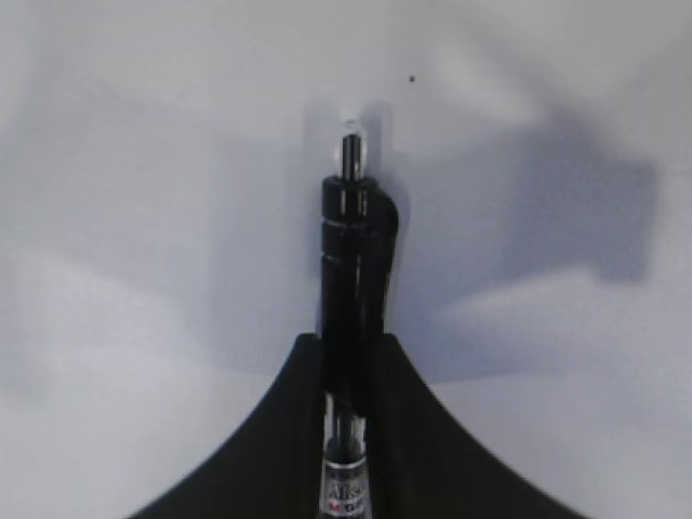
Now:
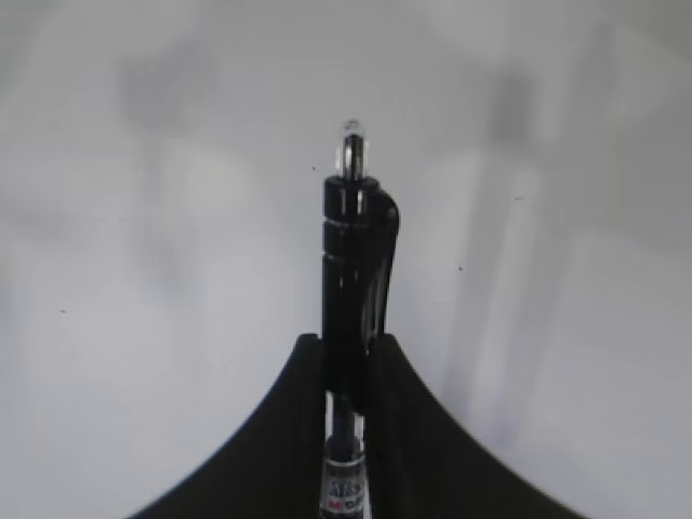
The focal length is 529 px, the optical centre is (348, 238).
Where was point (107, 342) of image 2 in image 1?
out of view
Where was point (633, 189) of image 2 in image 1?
out of view
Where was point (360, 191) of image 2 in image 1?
moved
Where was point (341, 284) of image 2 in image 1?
moved
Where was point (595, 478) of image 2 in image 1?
[659, 422]
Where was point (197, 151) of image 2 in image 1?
out of view
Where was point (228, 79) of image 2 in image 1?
out of view
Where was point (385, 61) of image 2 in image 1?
out of view
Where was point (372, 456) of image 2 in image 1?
on the gripper
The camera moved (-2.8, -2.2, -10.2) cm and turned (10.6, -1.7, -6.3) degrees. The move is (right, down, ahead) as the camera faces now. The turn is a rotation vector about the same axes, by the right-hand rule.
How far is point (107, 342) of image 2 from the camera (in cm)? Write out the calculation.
Match in image 1: out of view, so can't triangulate
Depth: about 23.4 cm
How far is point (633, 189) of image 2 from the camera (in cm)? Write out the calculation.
Match in image 1: out of view, so can't triangulate
Depth: about 19.8 cm
